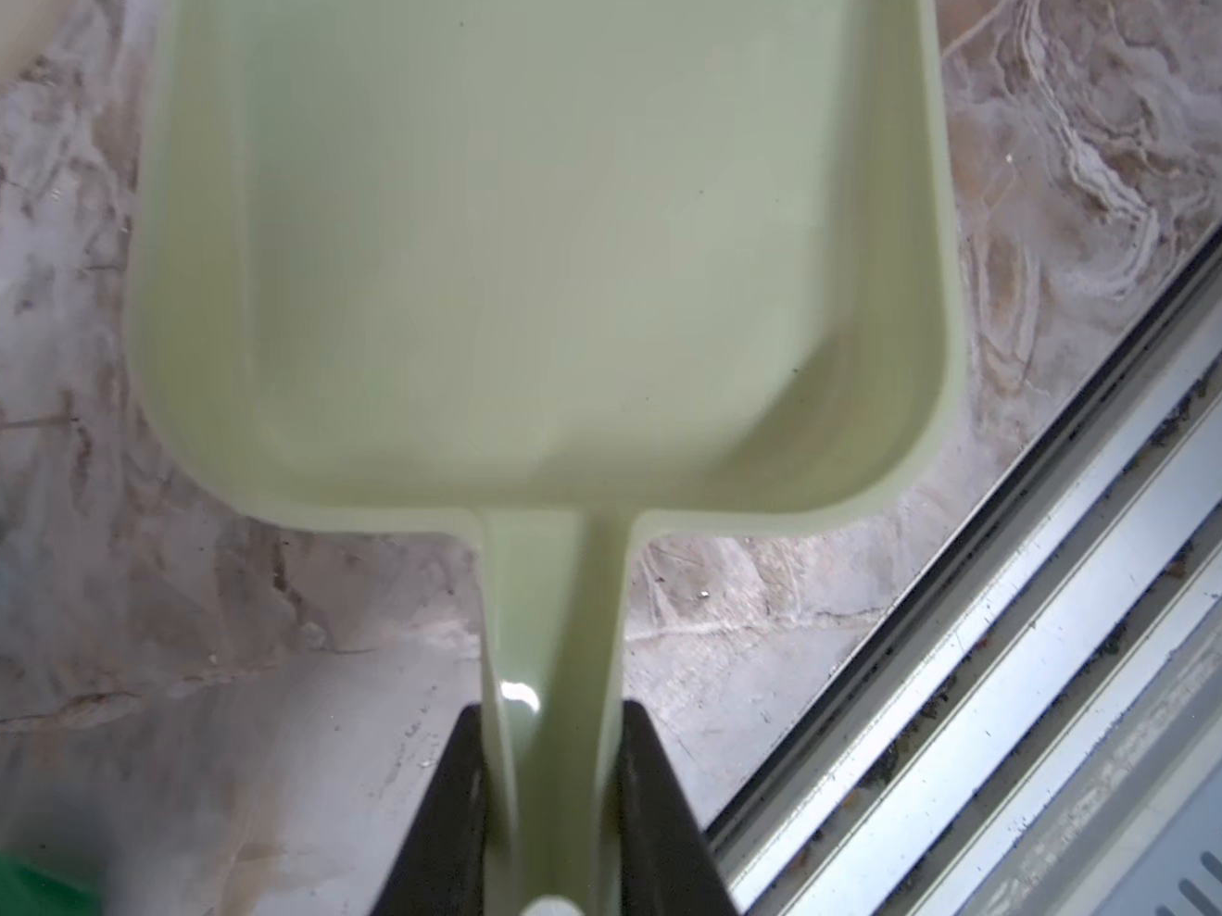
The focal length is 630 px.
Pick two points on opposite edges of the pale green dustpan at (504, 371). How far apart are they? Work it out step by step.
Actual span ≈ 11.4 cm
Edge pixels: (129, 344), (954, 404)
Span in pixels = √((954 - 129)² + (404 - 344)²) = 827 px
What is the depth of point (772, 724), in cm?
21.0
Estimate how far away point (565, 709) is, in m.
0.082
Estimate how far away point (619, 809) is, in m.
0.073
